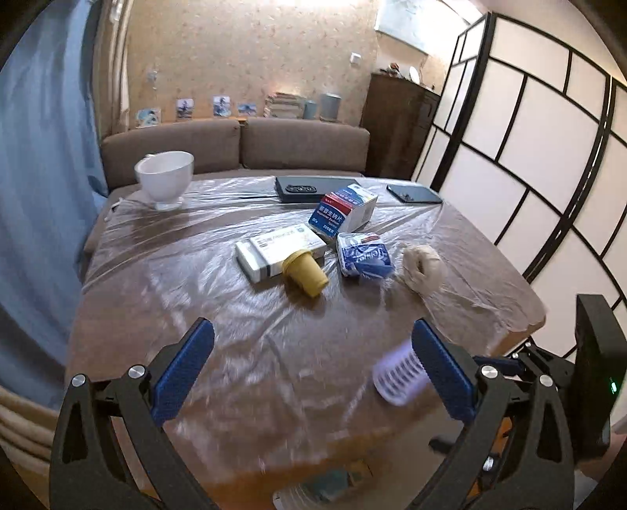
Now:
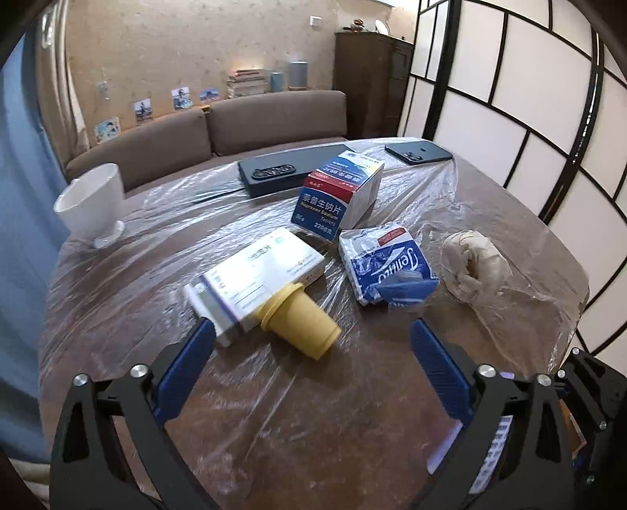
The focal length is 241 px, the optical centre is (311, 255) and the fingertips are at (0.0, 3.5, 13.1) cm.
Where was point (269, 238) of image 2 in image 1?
[293, 227]
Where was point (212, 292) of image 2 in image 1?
[255, 248]
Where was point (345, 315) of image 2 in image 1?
[333, 279]
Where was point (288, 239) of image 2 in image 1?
[305, 230]
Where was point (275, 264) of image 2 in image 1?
[295, 241]
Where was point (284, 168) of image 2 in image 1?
[309, 188]
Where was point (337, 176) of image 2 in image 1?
[343, 198]
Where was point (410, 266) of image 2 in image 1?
[378, 257]
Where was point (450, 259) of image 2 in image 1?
[407, 260]
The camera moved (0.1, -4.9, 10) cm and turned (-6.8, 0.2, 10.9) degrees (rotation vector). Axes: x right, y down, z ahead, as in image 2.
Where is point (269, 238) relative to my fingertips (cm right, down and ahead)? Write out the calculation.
Match in image 1: (293, 227)
Lens distortion: small
Corrected for the turn = (293, 227) rotated by (6.8, -0.2, -10.9) degrees = (284, 202)
Disparity in y = 202 − 238 = -36 px
Pixels from centre = 202 − 255 = -53 px
Depth = (focal length × move down − pixels from centre × move ahead) ÷ disparity = (241 × (-4.9) − (-53) × 10) ÷ (-36) = (-1180.9 − (-530)) ÷ (-36) = -650.9 ÷ (-36) = 18.1 cm
Right of the camera = (x − centre x) × depth ÷ focal length = (269 − 311) × 18.1 ÷ 241 = -3.2 cm
Down from the camera = (y − centre y) × depth ÷ focal length = (238 − 255) × 18.1 ÷ 241 = -1.3 cm
Offset = (right, down, depth) − fingertips = (-3.2, -1.3, 18.1) − (0.0, 3.5, 13.1) = (-3.2, -4.8, 5.0) cm
Between the fingers? no
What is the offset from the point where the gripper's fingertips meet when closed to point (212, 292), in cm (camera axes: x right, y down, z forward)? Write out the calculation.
Match in image 1: (255, 248)
Lens distortion: small
Corrected for the turn = (255, 248) rotated by (6.8, -0.2, -10.9) degrees = (251, 230)
Disparity in y = 230 − 292 = -62 px
Pixels from centre = 230 − 255 = -25 px
Depth = (focal length × move down − pixels from centre × move ahead) ÷ disparity = (241 × (-4.9) − (-25) × 10) ÷ (-62) = (-1180.9 − (-250)) ÷ (-62) = -930.9 ÷ (-62) = 15.0 cm
Right of the camera ≈ -6.6 cm
Down from the camera ≈ 2.4 cm
Offset = (right, down, depth) − fingertips = (-6.6, 2.4, 15.0) − (0.0, 3.5, 13.1) = (-6.6, -1.1, 1.9) cm
Between the fingers? no
